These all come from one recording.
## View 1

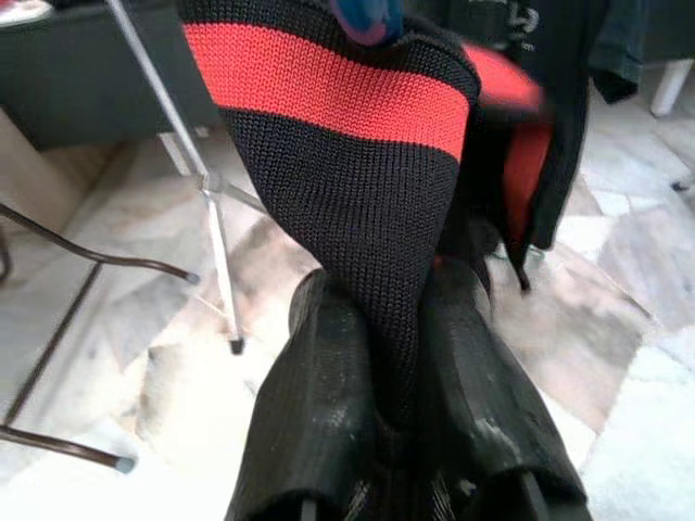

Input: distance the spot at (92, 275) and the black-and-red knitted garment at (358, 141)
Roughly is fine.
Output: 1110 millimetres
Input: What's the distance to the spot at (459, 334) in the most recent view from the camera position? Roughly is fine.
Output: 62 millimetres
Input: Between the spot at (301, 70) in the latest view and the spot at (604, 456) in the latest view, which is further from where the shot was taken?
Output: the spot at (604, 456) in the latest view
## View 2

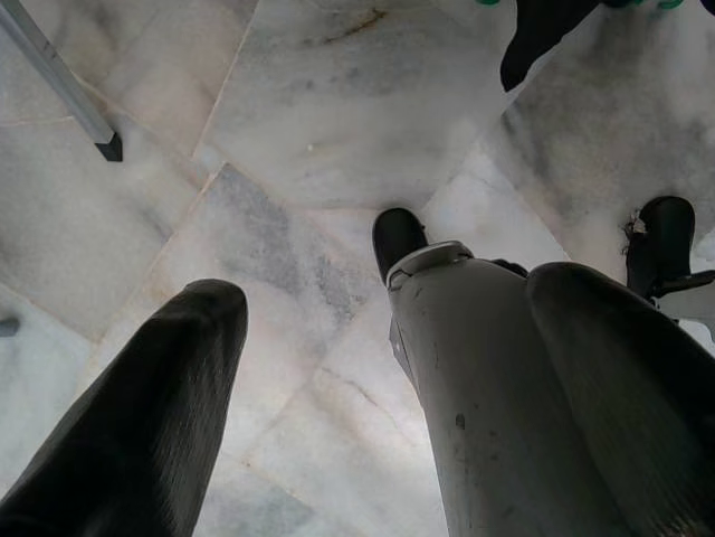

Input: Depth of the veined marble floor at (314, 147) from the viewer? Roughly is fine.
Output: 589 millimetres
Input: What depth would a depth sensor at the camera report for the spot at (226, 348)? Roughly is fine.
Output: 85 millimetres
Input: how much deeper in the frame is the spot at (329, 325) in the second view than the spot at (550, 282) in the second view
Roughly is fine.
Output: 530 millimetres
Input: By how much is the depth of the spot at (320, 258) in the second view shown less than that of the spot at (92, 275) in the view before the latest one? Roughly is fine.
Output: 394 millimetres
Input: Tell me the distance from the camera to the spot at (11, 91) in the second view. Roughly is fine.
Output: 586 millimetres
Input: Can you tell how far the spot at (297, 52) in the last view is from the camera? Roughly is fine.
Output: 569 millimetres
